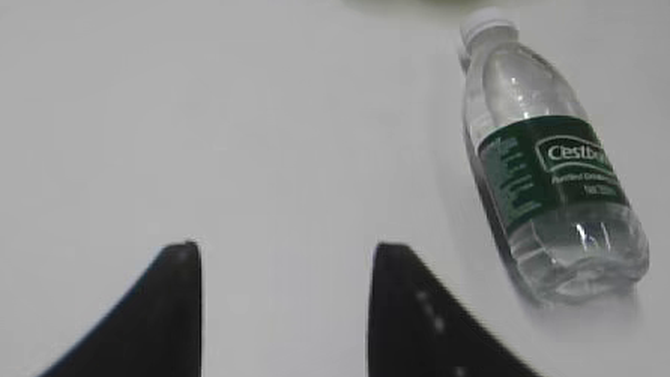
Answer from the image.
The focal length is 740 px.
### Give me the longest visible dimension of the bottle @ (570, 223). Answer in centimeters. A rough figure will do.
Approx. 17 cm

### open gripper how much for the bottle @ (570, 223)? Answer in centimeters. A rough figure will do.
Approx. 6 cm

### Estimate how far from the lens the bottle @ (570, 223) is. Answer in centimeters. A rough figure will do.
Approx. 34 cm

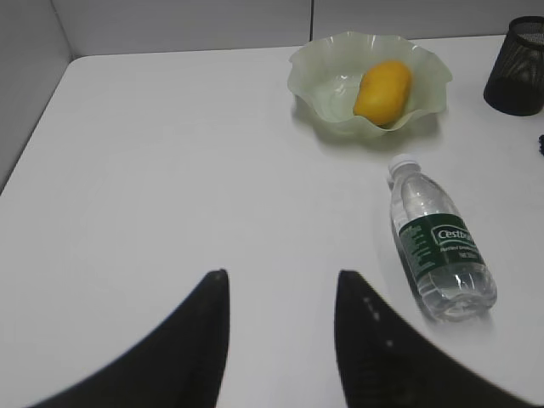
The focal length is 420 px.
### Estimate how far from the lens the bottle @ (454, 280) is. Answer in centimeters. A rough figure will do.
Approx. 34 cm

